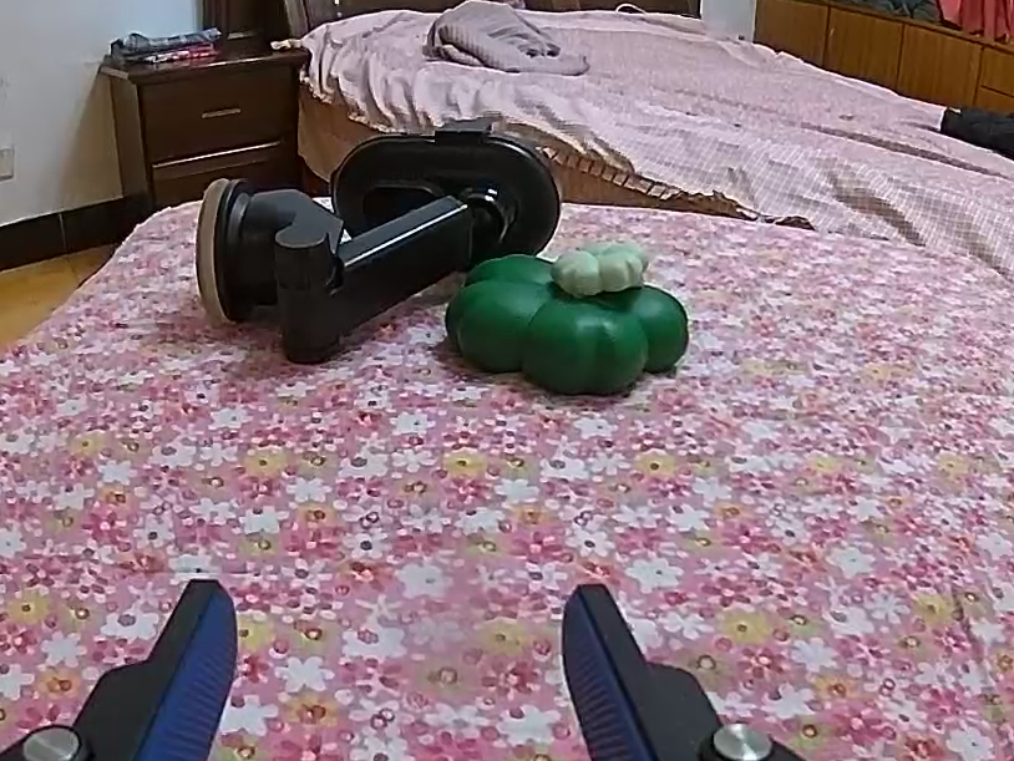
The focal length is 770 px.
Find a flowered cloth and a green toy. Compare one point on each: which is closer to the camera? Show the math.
Flowered cloth: at (905, 524), depth ≈ 20.1 cm
Green toy: at (573, 323), depth ≈ 27.1 cm
Depths: 20.1 < 27.1
Closer: flowered cloth
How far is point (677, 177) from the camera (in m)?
0.979
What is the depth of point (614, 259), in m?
0.280
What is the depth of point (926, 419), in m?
0.252
